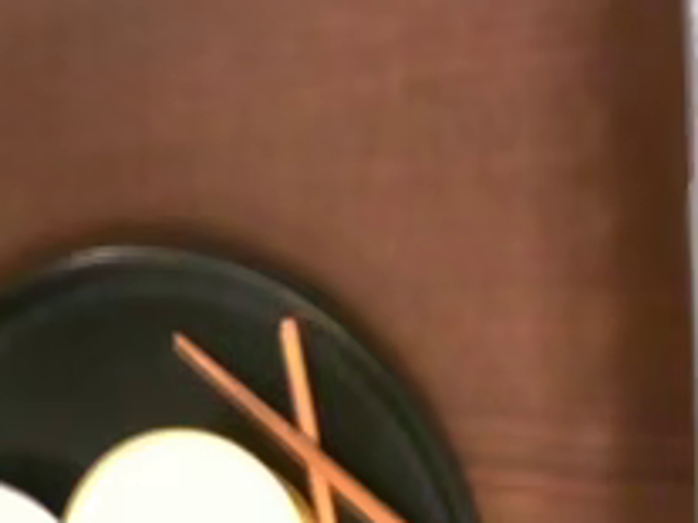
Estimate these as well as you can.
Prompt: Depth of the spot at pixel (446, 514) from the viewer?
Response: Around 449 mm.

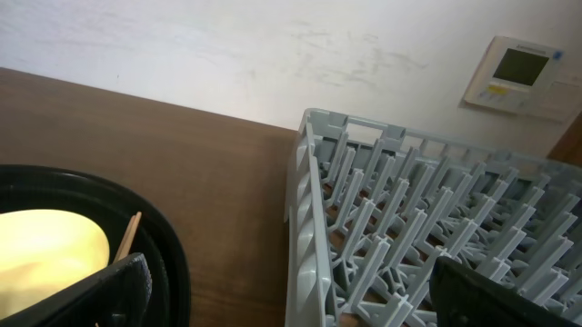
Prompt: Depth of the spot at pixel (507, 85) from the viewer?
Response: Around 555 mm.

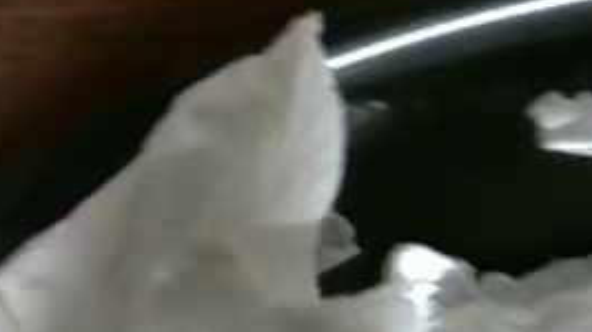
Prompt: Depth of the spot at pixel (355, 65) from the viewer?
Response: Around 87 mm.

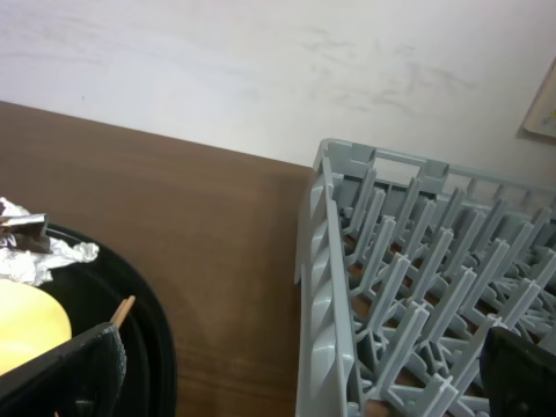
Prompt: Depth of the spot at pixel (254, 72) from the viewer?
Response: Around 559 mm.

